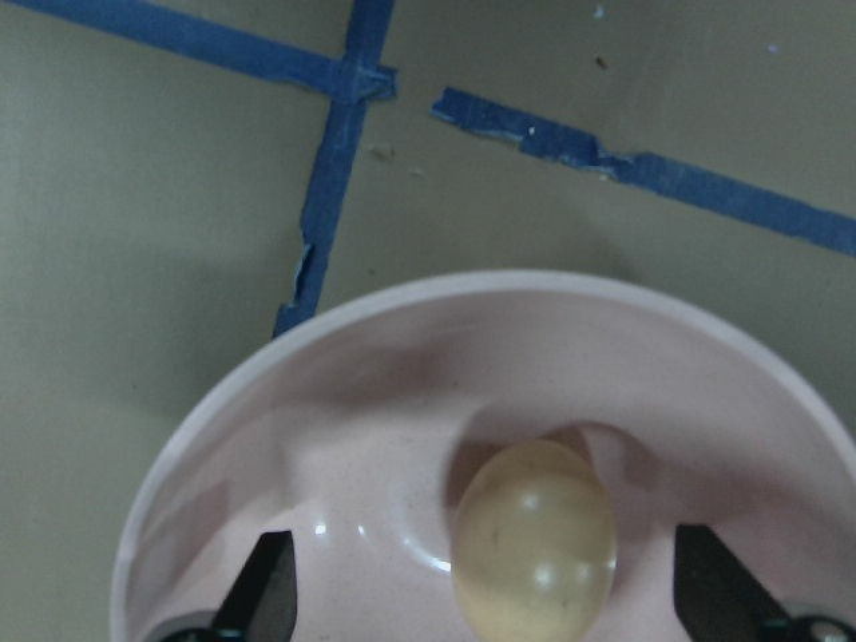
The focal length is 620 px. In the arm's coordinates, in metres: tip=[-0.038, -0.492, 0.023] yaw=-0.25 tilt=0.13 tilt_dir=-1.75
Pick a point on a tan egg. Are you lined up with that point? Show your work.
Tan egg: pixel (535, 541)
Where the gripper would land: (479, 545)
Gap right in the picture ≈ 0.012 m
Gap up in the picture ≈ 0.008 m
Picture right, in the arm's axes = (cos(yaw), sin(yaw)) = (cos(-0.25), sin(-0.25)) = (0.969, -0.247)
Picture up, in the arm's axes = (-sin(yaw), cos(yaw)) = (0.247, 0.969)
Move = gap right · picture right + gap up · picture up = 0.012 · (0.969, -0.247) + 0.008 · (0.247, 0.969) = (0.014, 0.005) m
New position = tip + move = (-0.038, -0.492) + (0.014, 0.005) = (-0.024, -0.487) m
Length of the move = √(0.014² + 0.005²) = 0.015 m
Lined up (within 0.02 m)? 0.015 < 0.02, so yes
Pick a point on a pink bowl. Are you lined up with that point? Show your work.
Pink bowl: pixel (333, 400)
Where the gripper would land: (479, 545)
Gap right in the picture ≈ -0.038 m
Gap up in the picture ≈ 0.037 m
Picture right, in the arm's axes = (cos(yaw), sin(yaw)) = (cos(-0.25), sin(-0.25)) = (0.969, -0.247)
Picture up, in the arm's axes = (-sin(yaw), cos(yaw)) = (0.247, 0.969)
Move = gap right · picture right + gap up · picture up = -0.038 · (0.969, -0.247) + 0.037 · (0.247, 0.969) = (-0.028, 0.045) m
New position = tip + move = (-0.038, -0.492) + (-0.028, 0.045) = (-0.066, -0.447) m
Length of the move = √((-0.028)² + 0.045²) = 0.053 m
Lined up (within 0.02 m)? 0.053 ≥ 0.02, so no
